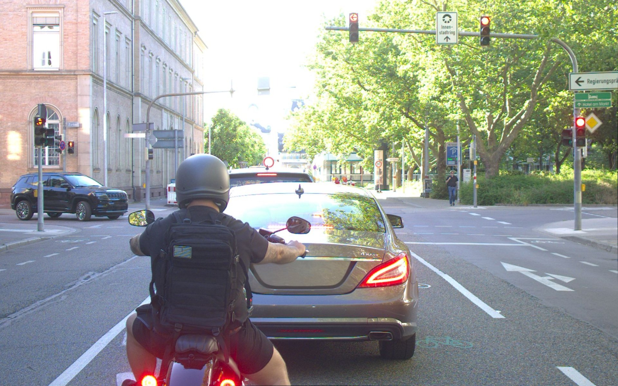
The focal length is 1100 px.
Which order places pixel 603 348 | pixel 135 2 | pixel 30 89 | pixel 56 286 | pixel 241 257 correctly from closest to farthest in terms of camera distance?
pixel 241 257, pixel 603 348, pixel 56 286, pixel 30 89, pixel 135 2

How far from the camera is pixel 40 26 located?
159 feet

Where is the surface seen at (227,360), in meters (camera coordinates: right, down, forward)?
(-0.36, 0.76, 4.92)

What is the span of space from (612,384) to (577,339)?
2.20 meters

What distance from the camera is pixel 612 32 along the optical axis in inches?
1946

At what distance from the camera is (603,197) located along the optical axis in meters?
51.8

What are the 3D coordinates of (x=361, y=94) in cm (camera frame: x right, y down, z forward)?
(381, -659, 7735)

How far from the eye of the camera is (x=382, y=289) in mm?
7994

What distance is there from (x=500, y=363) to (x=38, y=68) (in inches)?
1660

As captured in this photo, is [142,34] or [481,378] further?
[142,34]

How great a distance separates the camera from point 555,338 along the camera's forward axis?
10449mm

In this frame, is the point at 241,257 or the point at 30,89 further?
the point at 30,89

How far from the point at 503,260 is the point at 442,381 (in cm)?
1207

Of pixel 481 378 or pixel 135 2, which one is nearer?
pixel 481 378

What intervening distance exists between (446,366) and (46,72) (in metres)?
41.8

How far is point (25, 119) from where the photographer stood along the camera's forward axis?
4837cm

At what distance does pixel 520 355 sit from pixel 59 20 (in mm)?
42005

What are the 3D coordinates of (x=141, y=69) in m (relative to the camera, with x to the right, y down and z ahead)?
(-9.04, -6.52, 60.35)

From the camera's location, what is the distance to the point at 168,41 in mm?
69018

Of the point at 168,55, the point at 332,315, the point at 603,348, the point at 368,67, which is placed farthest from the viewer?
the point at 368,67

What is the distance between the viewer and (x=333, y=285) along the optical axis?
7964mm

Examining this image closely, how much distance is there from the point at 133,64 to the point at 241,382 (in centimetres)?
5358

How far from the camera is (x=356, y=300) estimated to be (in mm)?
7906
